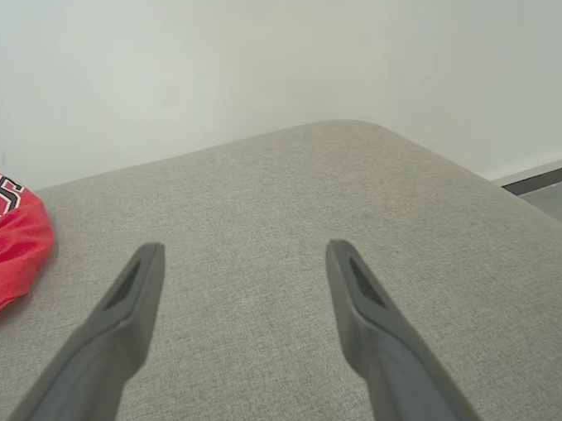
I'd like the distance from the camera to the surface at [215, 89]. Measure in cm. Digits only.
=> 59.1
Let me know the depth of the surface at [199, 92]. Measure in cm. Digits only.
=> 58.6
Where along the depth axis is the surface at [240, 188], counting from the camera, in cm? Digits only.
=> 35.9
How far into the scene is the surface at [160, 77], counting from the camera, in cm? Digits only.
=> 56.0
what is distance of the surface at [522, 218] to the camera
Measure in cm. Digits only.
=> 28.3
What's the distance to the surface at [160, 222] from the camera position, in cm? Digits only.
=> 31.7
